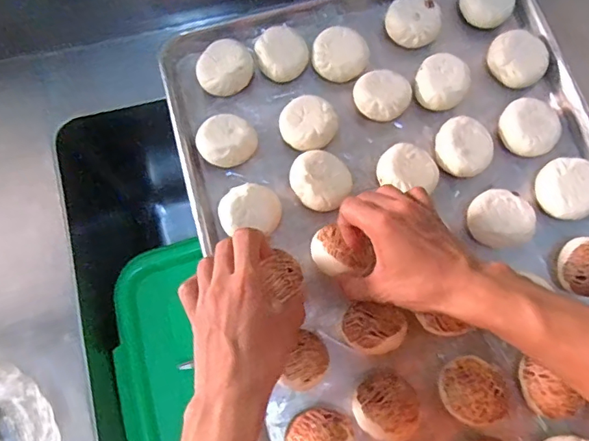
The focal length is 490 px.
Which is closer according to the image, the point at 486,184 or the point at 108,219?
the point at 486,184

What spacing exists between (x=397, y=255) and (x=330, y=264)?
8.6cm

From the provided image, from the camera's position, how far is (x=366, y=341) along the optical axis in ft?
1.391

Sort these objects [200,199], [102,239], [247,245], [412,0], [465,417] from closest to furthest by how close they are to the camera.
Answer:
1. [247,245]
2. [465,417]
3. [200,199]
4. [412,0]
5. [102,239]

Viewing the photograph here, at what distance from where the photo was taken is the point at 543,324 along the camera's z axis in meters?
0.331

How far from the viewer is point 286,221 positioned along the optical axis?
49.0cm

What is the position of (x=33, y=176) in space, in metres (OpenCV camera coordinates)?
(-0.268, -0.045, 0.506)

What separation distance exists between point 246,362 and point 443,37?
40.1cm

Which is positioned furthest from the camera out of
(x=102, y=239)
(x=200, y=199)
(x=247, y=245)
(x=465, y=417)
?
(x=102, y=239)

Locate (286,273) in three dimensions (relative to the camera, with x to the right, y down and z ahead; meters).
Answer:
(-0.007, 0.046, 0.428)

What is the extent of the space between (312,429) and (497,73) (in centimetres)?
38.7

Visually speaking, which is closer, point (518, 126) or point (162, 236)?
point (518, 126)

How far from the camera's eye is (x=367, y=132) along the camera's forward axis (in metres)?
0.511

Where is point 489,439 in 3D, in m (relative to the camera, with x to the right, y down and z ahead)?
(0.166, 0.186, 0.420)

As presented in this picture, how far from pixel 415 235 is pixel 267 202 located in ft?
0.492

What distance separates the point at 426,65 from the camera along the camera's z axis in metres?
0.497

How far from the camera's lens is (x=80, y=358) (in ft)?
1.517

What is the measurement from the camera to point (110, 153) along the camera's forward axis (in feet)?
2.456

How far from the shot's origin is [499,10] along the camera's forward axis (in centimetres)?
52.0

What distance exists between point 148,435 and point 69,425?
82mm

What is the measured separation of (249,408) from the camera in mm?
333

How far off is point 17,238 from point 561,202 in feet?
1.717

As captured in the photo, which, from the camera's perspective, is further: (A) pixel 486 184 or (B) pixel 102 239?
(B) pixel 102 239
